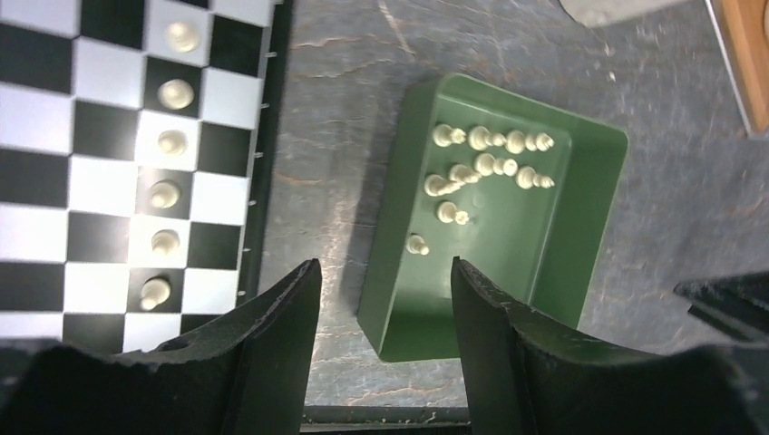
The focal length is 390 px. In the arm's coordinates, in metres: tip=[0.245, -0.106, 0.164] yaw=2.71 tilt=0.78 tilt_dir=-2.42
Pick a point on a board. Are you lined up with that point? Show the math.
Board: at (54, 180)
Going straight down, the gripper lands at: (310, 208)
Gap right in the picture ≈ -0.146 m
Gap up in the picture ≈ 0.027 m
Picture right, in the arm's axes = (cos(yaw), sin(yaw)) = (cos(2.71), sin(2.71)) = (-0.908, 0.418)
Picture up, in the arm's axes = (-sin(yaw), cos(yaw)) = (-0.418, -0.908)
Move = gap right * picture right + gap up * picture up = -0.146 * (-0.908, 0.418) + 0.027 * (-0.418, -0.908) = (0.121, -0.086) m
New position = tip + move = (0.245, -0.106) + (0.121, -0.086) = (0.366, -0.192) m
Length of the move = sqrt(0.121^2 + (-0.086)^2) = 0.148 m
Lined up (within 0.02 m)? 0.148 >= 0.02, so no
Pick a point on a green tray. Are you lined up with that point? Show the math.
Green tray: at (581, 236)
Going straight down, the gripper lands at: (310, 208)
Gap right in the picture ≈ 0.232 m
Gap up in the picture ≈ -0.034 m
Picture right, in the arm's axes = (cos(yaw), sin(yaw)) = (cos(2.71), sin(2.71)) = (-0.908, 0.418)
Picture up, in the arm's axes = (-sin(yaw), cos(yaw)) = (-0.418, -0.908)
Move = gap right * picture right + gap up * picture up = 0.232 * (-0.908, 0.418) + (-0.034) * (-0.418, -0.908) = (-0.196, 0.128) m
New position = tip + move = (0.245, -0.106) + (-0.196, 0.128) = (0.049, 0.022) m
Length of the move = sqrt((-0.196)^2 + 0.128^2) = 0.234 m
Lined up (within 0.02 m)? 0.234 >= 0.02, so no
